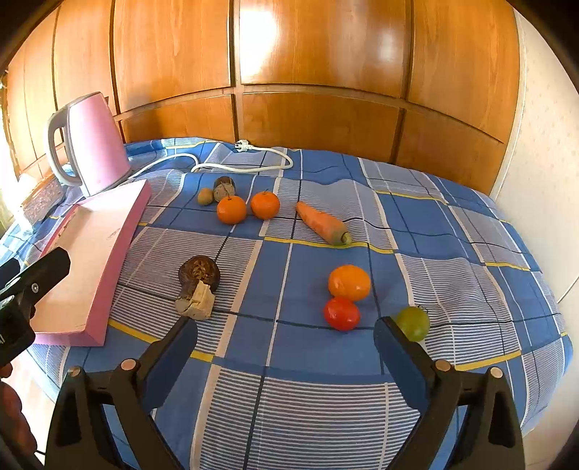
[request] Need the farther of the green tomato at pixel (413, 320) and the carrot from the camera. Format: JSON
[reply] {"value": "carrot"}
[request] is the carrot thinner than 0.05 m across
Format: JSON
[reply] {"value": true}
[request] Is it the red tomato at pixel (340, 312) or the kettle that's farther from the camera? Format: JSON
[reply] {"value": "kettle"}
